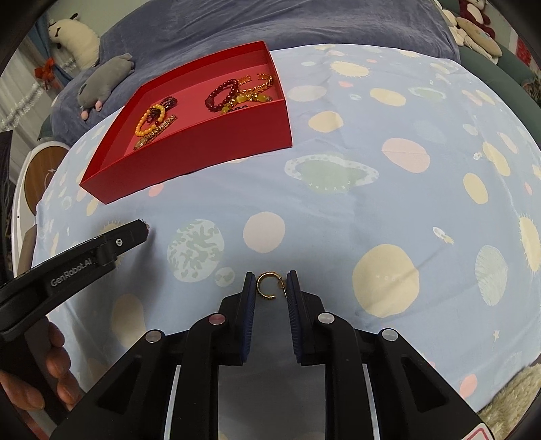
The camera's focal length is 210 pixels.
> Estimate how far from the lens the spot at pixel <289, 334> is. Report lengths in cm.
Estimated at 11.2 centimeters.
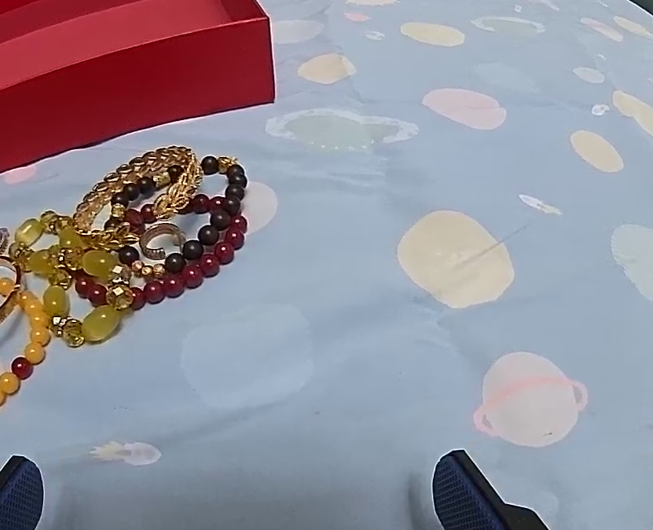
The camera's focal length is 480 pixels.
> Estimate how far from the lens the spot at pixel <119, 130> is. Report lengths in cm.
Estimated at 23.2 centimeters.
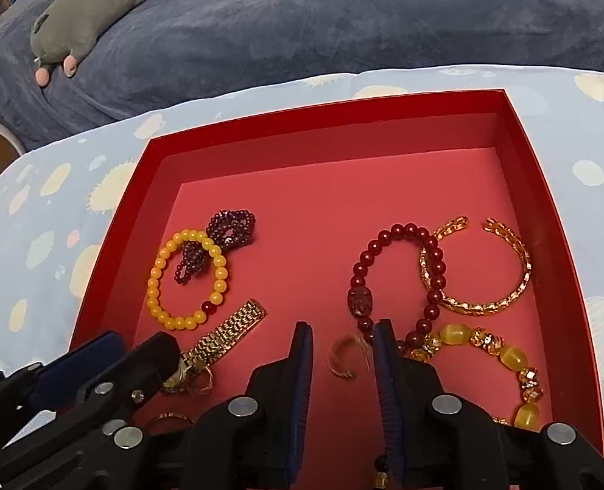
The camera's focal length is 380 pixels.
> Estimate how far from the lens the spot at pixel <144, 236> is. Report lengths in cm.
Estimated at 24.2 centimeters.
